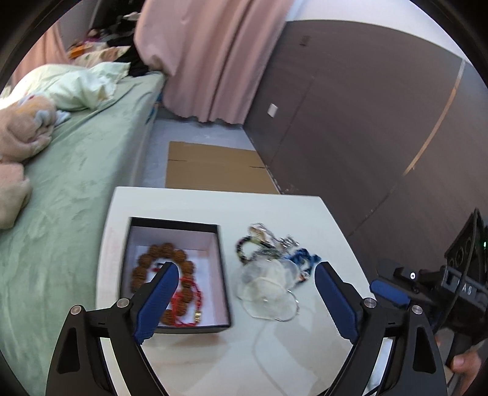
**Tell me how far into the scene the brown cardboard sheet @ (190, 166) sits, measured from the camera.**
105.2 cm or so.

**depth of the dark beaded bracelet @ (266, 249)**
Approximately 27.6 cm.

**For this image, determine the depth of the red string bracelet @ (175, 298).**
Looks like 17.5 cm.

